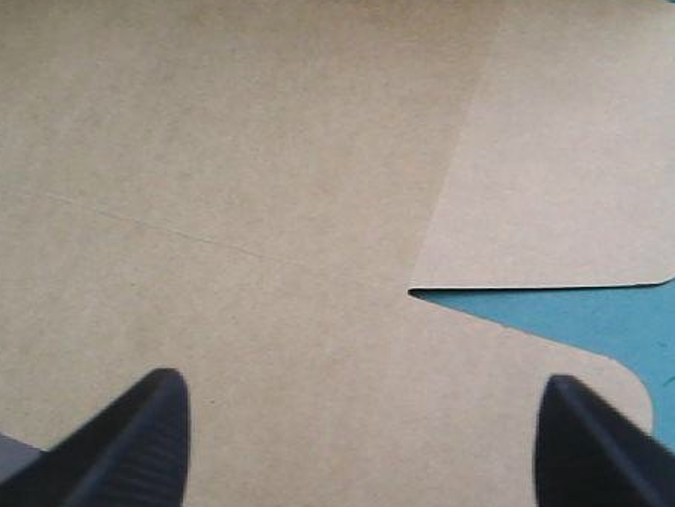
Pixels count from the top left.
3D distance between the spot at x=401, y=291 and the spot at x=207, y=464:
3.8 inches
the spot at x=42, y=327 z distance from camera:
12.1 inches
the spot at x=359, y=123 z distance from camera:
12.4 inches
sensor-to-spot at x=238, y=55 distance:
13.5 inches
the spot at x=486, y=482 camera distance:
9.9 inches
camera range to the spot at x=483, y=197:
11.5 inches
